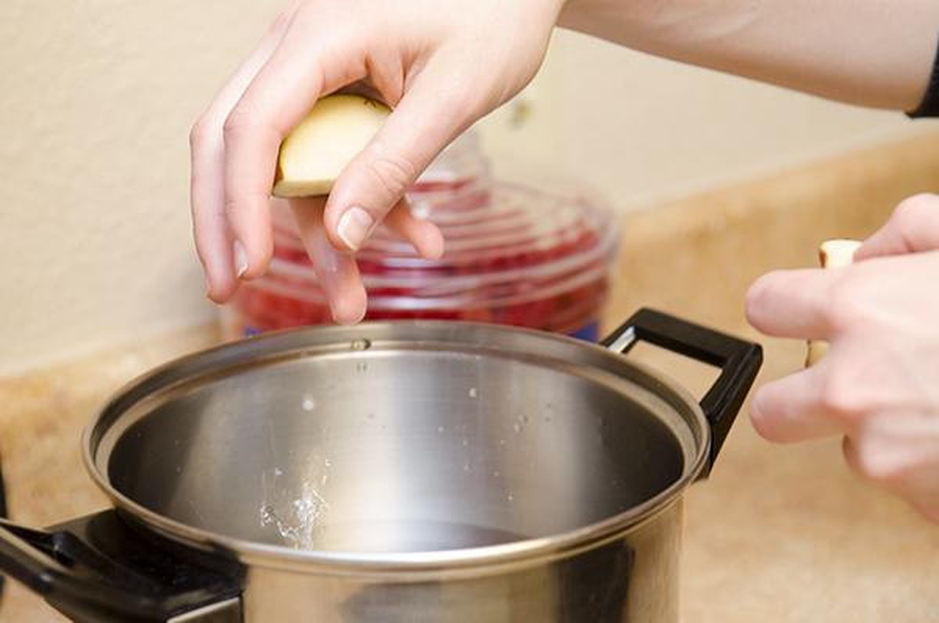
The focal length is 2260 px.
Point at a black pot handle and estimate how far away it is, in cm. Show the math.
Position in the image: (703, 351)
Edge pixels: (637, 312), (744, 398)
Size in pixels = sqrt((744 - 637)^2 + (398 - 312)^2) = 137 px
True size: about 5.7 cm
Distance from the camera = focal length * true size / size in pixels = 2260 * 5.7 / 137 = 94.0 cm
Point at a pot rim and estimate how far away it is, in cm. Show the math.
Position in the image: (420, 556)
Edge pixels: (86, 467), (701, 471)
Size in pixels = sqrt((701 - 86)^2 + (471 - 467)^2) = 615 px
True size: about 20.3 cm
Distance from the camera = focal length * true size / size in pixels = 2260 * 20.3 / 615 = 74.6 cm
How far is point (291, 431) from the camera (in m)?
0.922
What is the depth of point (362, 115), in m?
0.885
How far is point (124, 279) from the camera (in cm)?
116.2
